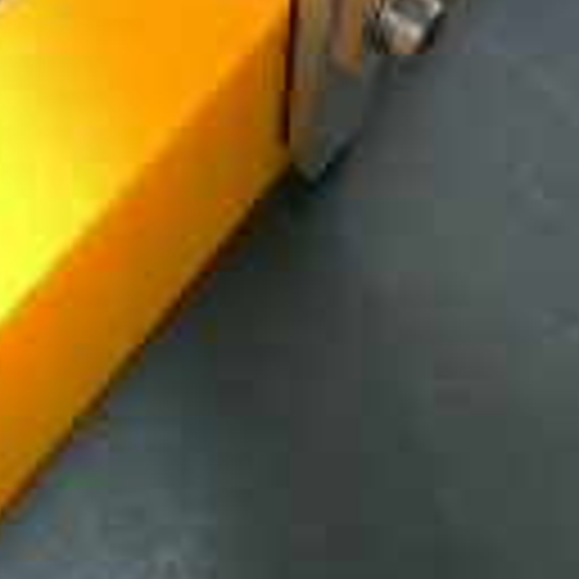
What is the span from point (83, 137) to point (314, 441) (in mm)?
56

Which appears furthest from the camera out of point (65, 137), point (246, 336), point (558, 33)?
point (558, 33)

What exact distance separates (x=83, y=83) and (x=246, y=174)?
3.8 centimetres

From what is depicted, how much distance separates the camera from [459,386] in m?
0.134

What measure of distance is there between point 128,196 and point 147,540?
1.69 inches

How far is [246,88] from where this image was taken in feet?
0.412

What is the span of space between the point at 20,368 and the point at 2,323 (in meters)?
0.011

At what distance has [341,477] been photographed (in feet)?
0.412

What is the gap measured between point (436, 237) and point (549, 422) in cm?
3.3

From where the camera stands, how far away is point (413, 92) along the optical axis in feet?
0.519

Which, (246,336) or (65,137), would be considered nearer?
(65,137)

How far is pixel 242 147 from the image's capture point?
0.442 ft

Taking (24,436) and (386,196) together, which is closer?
(24,436)

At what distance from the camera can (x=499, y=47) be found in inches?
6.51

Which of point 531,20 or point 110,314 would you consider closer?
point 110,314

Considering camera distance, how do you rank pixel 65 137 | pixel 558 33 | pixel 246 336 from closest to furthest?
1. pixel 65 137
2. pixel 246 336
3. pixel 558 33

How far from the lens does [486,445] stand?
0.130 m

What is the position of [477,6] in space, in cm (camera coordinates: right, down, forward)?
(4.4, -5.1, 16.9)

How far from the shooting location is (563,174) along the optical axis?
15.4cm

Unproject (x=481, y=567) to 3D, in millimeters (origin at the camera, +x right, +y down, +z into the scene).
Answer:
(31, 34, 123)

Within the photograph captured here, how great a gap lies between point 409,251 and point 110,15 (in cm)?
6.7

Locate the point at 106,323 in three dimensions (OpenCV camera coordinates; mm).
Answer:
(-33, 5, 124)

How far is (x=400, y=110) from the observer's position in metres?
0.156
